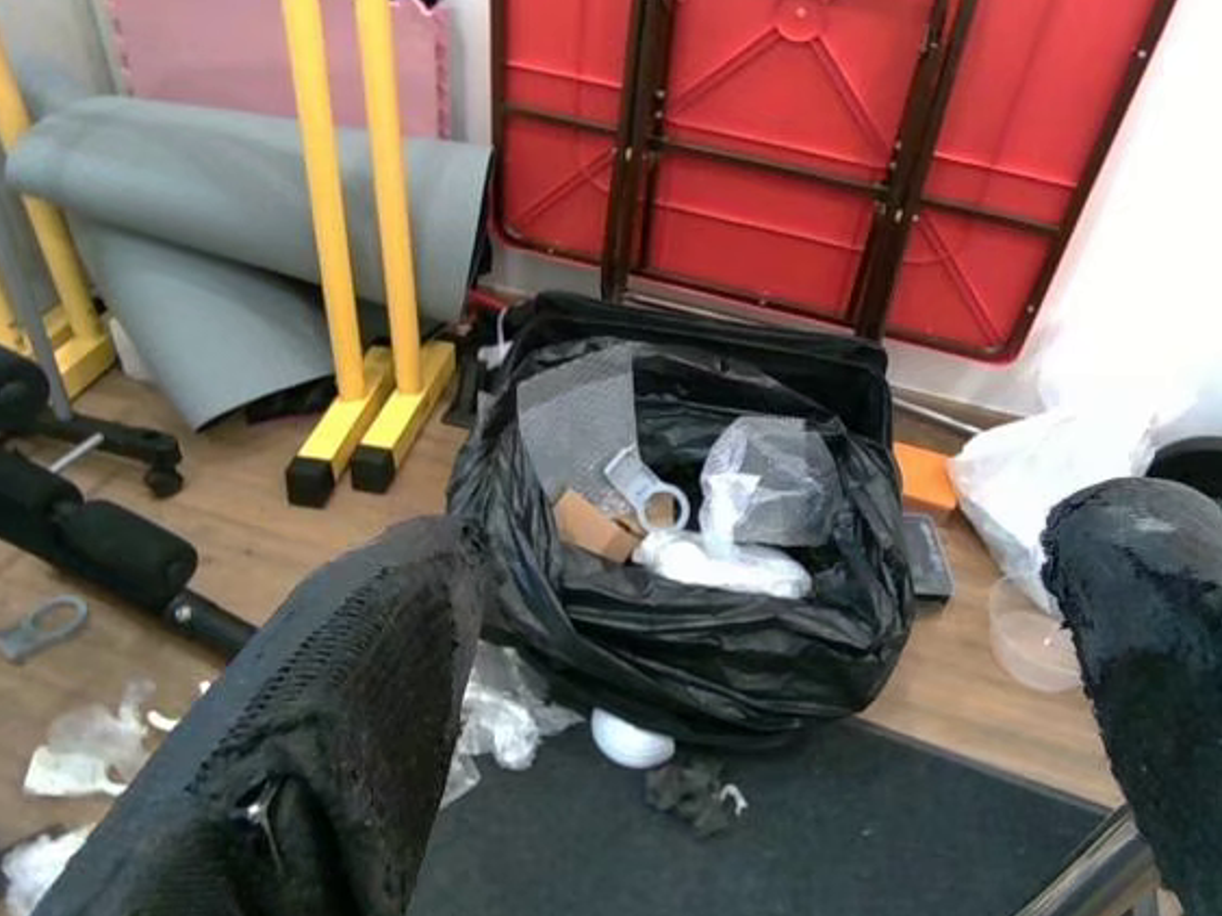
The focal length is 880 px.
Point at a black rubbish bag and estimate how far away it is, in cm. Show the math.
Position in the image: (699, 663)
Edge pixels: (449, 491), (906, 561)
Span in pixels = sqrt((906 - 449)^2 + (561 - 491)^2) = 462 px
Physical span ≈ 47.4 cm
Depth = focal length * physical span / span in pixels = 880 * 47.4 / 462 = 90.3 cm
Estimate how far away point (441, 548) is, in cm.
8.9
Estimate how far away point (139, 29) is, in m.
1.234
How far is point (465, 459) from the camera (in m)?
0.921
